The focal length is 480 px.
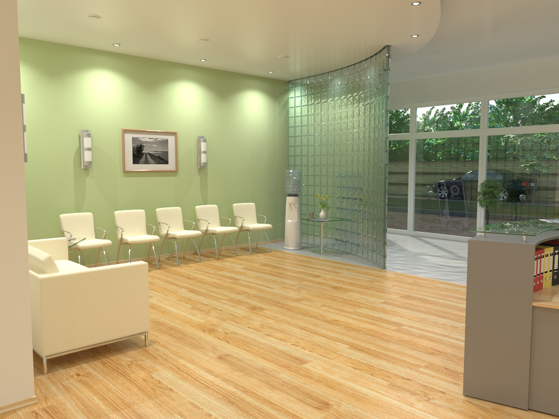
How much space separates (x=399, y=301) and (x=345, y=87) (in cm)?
447

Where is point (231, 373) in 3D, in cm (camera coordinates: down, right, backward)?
(124, -36, -366)

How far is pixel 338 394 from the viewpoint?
10.9 feet

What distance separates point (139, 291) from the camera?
411 cm

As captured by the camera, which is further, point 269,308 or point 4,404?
point 269,308

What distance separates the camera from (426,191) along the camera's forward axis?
10.8 metres

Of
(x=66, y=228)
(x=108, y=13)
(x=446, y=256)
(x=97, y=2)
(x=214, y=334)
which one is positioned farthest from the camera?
(x=446, y=256)

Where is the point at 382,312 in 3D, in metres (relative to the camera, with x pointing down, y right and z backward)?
(1.11, 1.10, -5.20)

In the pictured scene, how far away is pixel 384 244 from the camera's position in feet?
24.2

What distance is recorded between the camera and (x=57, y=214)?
714 cm

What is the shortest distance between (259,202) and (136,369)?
6210 mm

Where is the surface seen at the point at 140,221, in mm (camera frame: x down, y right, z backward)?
(197, -2234, -7752)

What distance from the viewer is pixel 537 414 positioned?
3.05 metres

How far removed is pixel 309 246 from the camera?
9609mm

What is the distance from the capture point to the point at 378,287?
628 centimetres

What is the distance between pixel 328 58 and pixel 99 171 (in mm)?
4092

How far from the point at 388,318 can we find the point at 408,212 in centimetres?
654

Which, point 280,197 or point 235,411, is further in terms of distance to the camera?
point 280,197

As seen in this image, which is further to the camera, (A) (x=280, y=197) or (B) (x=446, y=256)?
(A) (x=280, y=197)

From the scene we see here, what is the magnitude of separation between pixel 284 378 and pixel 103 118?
5.51 m

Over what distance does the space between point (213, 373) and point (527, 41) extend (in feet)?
22.7

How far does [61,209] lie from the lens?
7.18 meters

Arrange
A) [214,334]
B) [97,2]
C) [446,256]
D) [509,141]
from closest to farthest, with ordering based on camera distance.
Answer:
[214,334] < [97,2] < [446,256] < [509,141]
